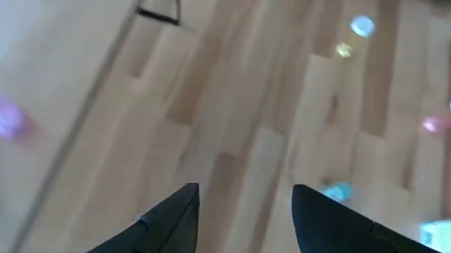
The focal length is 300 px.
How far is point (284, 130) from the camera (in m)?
0.410
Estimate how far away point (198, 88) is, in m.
0.418
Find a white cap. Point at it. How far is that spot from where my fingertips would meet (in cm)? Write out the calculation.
Where the fingertips would meet: at (251, 198), depth: about 11.0 cm
White cap: at (363, 25), depth: about 40.2 cm
Ahead = object depth - fingertip depth = 40.2 - 11.0 = 29.2 cm
Right of the fingertips: about 18.0 cm
Down from the fingertips: about -18.6 cm
Total distance = sqrt(ahead^2 + right^2 + down^2) = sqrt(29.2^2 + 18.0^2 + (-18.6)^2) = 39.0 cm
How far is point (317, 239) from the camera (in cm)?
8.4
